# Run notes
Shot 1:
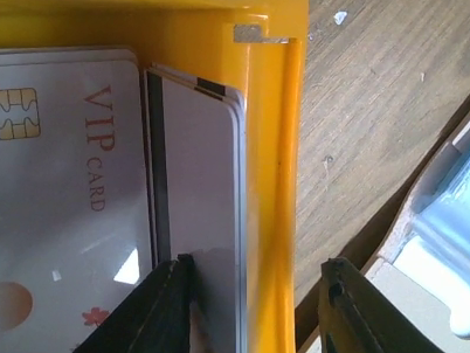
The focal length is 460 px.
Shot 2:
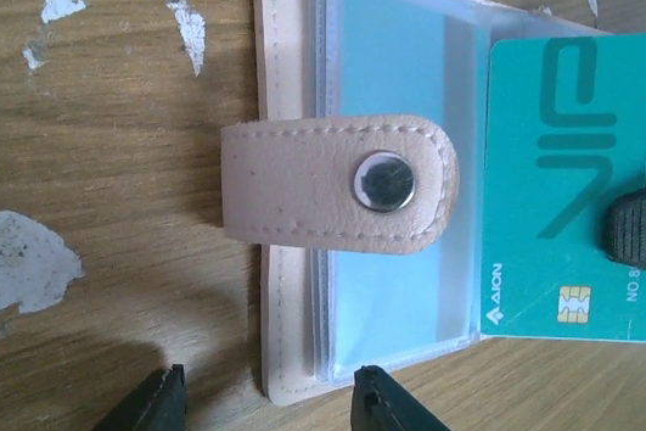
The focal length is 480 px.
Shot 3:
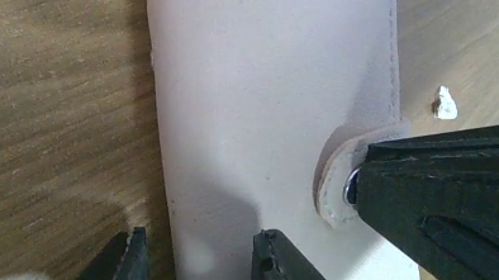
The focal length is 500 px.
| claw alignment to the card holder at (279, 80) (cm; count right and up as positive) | [+1.6, +2.9] |
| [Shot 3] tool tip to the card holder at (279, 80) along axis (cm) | 2.0 |
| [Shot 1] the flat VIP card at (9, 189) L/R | left |
